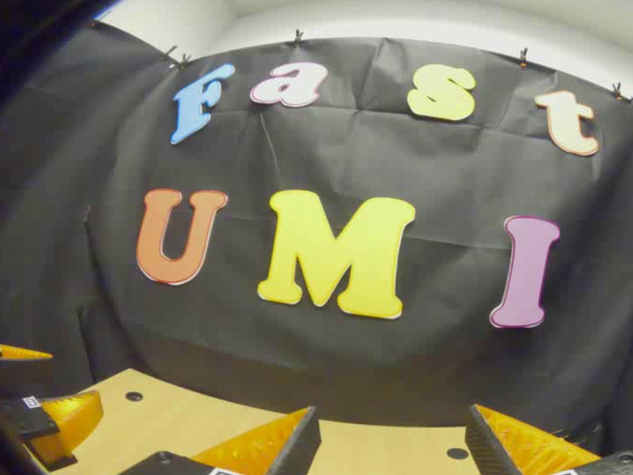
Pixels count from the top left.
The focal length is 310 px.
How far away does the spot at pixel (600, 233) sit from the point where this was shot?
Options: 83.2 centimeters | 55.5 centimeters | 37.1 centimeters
55.5 centimeters

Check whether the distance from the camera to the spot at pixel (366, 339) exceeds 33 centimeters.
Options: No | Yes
Yes

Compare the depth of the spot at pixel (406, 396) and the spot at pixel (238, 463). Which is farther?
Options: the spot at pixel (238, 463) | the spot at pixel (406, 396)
the spot at pixel (406, 396)

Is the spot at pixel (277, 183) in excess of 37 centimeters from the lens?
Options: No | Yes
Yes

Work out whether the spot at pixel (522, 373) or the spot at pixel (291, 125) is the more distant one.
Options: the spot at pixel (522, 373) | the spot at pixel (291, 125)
the spot at pixel (291, 125)

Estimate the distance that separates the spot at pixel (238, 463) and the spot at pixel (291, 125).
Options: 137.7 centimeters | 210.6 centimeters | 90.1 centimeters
90.1 centimeters

